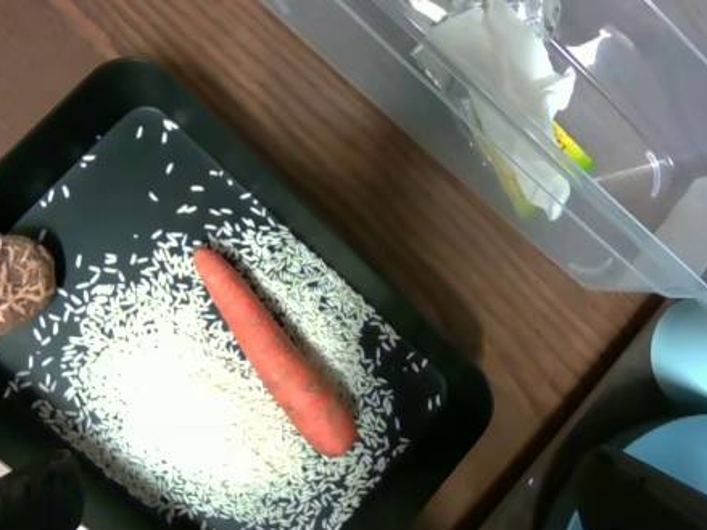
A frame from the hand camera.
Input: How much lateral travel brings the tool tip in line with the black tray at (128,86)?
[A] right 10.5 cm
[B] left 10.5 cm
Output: [B]
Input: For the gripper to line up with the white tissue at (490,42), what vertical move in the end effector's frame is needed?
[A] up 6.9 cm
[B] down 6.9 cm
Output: [A]
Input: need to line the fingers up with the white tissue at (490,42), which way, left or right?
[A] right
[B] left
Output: [A]
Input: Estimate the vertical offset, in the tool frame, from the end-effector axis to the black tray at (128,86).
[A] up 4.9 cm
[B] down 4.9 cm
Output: [A]
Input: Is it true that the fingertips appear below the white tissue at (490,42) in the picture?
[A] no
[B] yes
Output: [B]
